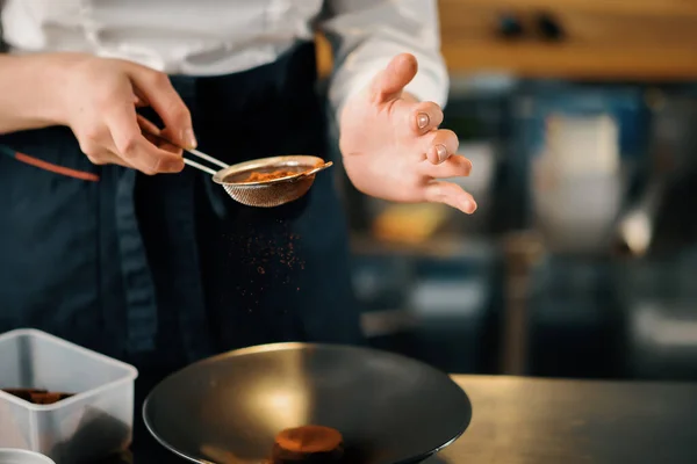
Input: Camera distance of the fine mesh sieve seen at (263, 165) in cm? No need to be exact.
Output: about 103 cm
